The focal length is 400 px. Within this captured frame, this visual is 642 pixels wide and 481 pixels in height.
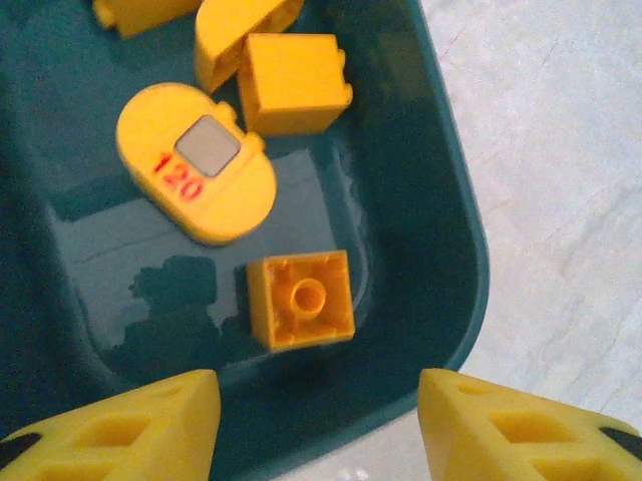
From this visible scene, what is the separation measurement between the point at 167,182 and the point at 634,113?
0.324m

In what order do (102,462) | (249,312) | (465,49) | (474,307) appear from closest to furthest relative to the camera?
1. (102,462)
2. (474,307)
3. (249,312)
4. (465,49)

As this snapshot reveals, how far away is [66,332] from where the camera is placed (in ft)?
0.478

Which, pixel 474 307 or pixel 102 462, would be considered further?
pixel 474 307

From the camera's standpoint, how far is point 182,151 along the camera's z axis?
14.1 centimetres

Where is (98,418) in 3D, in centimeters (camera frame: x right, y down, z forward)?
(-3.8, 3.1, 6.9)

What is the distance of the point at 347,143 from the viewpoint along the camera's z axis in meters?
0.197

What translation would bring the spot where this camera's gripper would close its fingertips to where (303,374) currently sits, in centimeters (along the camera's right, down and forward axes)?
(-0.6, 2.2, 7.7)

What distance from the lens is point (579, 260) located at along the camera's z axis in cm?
24.9

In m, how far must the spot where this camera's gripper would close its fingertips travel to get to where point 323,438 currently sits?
0.035

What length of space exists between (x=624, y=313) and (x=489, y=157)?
5.62 inches

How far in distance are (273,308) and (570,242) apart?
20.7 cm

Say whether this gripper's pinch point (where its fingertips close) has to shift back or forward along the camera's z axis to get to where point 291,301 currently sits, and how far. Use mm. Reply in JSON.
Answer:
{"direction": "forward", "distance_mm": 48}

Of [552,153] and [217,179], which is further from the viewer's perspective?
[552,153]

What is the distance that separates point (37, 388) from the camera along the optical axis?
116 millimetres

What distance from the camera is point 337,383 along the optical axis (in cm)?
15.1

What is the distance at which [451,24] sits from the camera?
0.768 feet

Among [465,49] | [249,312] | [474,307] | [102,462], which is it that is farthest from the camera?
[465,49]

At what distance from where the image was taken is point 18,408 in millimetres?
104

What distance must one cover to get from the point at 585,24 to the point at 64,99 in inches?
12.88

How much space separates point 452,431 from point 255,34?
15.3cm

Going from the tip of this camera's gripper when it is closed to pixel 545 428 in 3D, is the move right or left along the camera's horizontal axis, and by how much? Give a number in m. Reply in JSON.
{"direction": "right", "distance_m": 0.039}

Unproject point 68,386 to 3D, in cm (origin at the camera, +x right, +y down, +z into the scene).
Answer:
(-8.5, 5.0, 13.4)

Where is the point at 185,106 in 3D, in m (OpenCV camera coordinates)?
(-0.048, -0.049, 0.143)

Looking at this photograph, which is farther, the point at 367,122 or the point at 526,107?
the point at 526,107

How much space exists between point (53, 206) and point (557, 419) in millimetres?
173

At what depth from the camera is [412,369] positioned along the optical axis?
14.1cm
